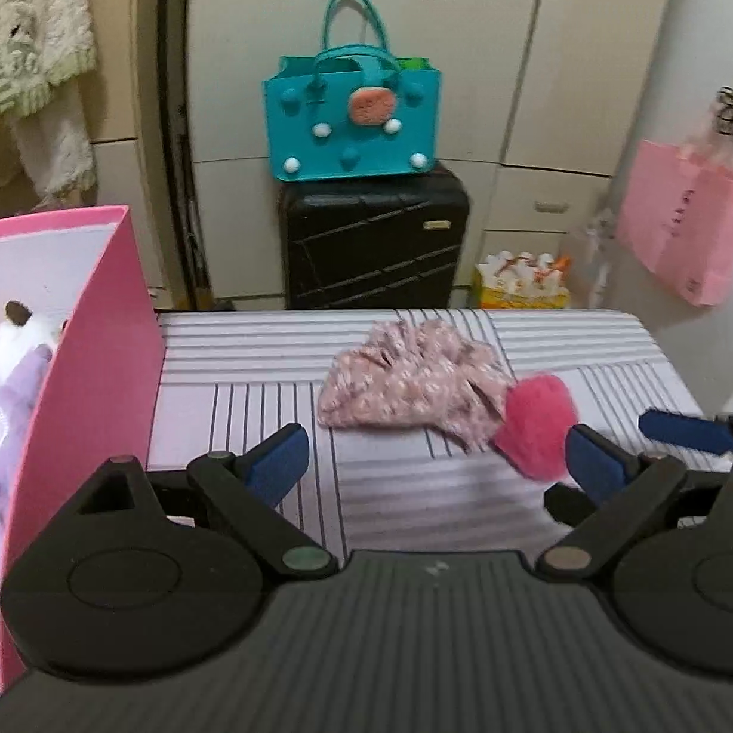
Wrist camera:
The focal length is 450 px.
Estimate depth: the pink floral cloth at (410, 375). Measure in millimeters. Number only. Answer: 213
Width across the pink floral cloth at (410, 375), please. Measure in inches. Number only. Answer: 2.1
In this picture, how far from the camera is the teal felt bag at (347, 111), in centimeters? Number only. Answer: 65.7
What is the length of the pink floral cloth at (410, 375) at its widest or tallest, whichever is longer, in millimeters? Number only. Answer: 90
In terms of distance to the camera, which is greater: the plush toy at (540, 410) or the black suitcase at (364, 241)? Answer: black suitcase
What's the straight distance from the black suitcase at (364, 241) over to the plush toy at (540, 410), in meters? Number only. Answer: 0.602
